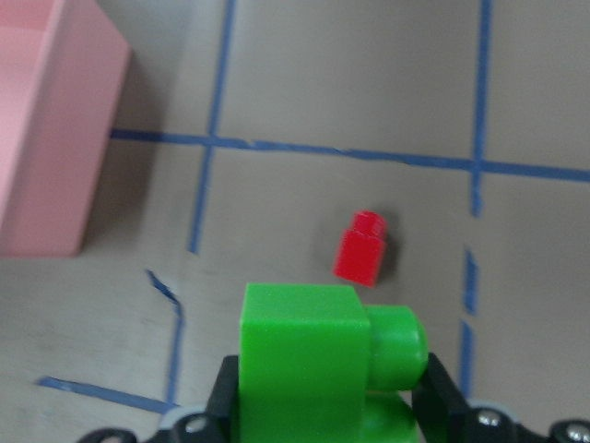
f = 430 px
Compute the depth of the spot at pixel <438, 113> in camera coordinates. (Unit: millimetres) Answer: about 366 millimetres
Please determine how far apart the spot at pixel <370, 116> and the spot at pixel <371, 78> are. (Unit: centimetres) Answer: about 3.5 centimetres
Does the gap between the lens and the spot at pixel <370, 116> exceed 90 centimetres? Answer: no
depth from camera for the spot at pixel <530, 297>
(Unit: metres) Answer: about 0.331 metres
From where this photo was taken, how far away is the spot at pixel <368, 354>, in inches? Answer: about 4.8 inches
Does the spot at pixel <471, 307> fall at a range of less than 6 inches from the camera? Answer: no
